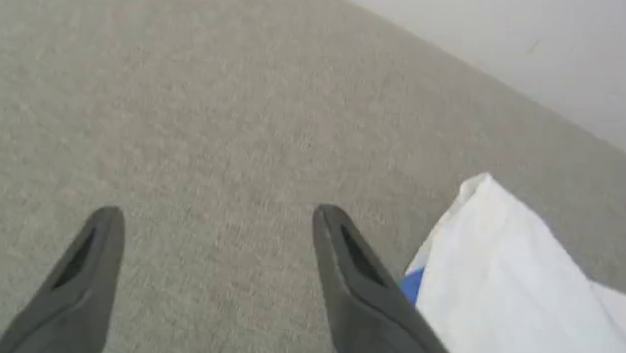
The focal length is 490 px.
Is it pixel (490, 274) or pixel (273, 17) that's closer to the camera?
Answer:
Pixel (490, 274).
Give the depth of pixel (508, 42) relative to the camera. In mm, please.
Answer:
Around 570mm.
hey which is further back, pixel (170, 145) or pixel (554, 153)
Answer:
Pixel (554, 153).
how far between pixel (283, 172) and pixel (490, 274)
In mm, please.
Answer:
Around 112mm.
